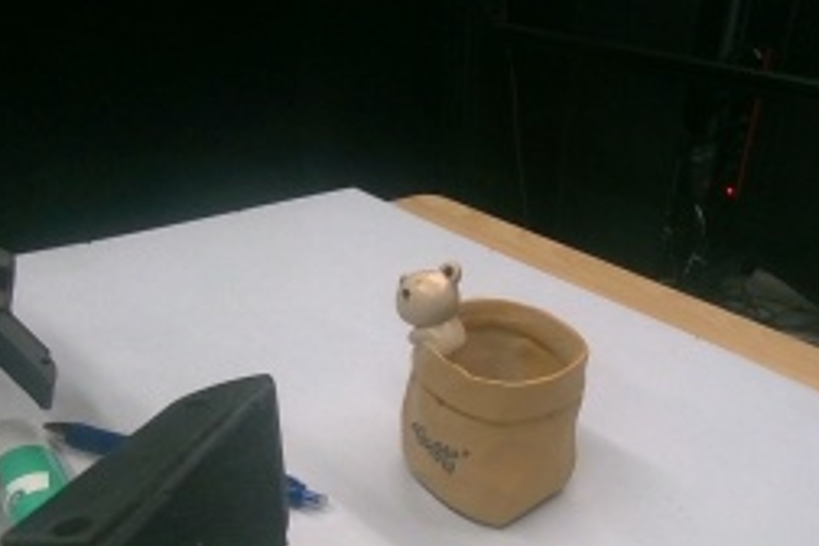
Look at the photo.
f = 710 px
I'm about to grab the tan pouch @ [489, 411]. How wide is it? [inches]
~3.1 in
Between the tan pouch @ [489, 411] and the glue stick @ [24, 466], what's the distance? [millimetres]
~193 mm
